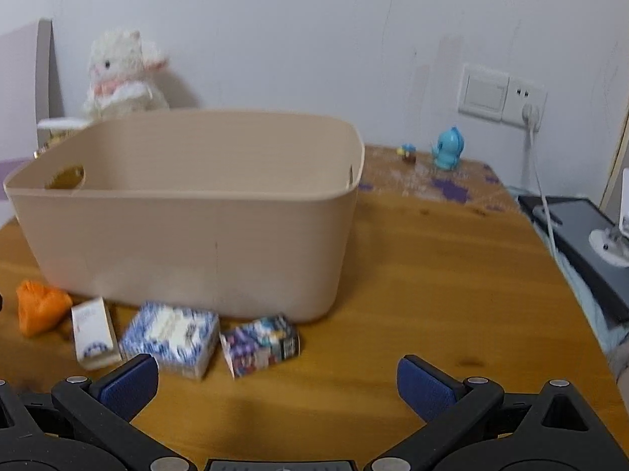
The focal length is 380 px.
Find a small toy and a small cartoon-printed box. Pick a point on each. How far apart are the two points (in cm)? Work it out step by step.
Small toy: at (448, 151), depth ~ 54.3 cm
Small cartoon-printed box: at (261, 343), depth ~ 25.2 cm
Offset in the image plane ~ 37.3 cm
Depth offset = 54.3 - 25.2 = 29.1 cm
Distance = sqrt(offset in the image plane**2 + depth offset**2) = sqrt(37.3**2 + 29.1**2) = 47.3 cm
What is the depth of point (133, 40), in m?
0.490
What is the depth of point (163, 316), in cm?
27.0
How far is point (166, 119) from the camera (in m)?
0.384
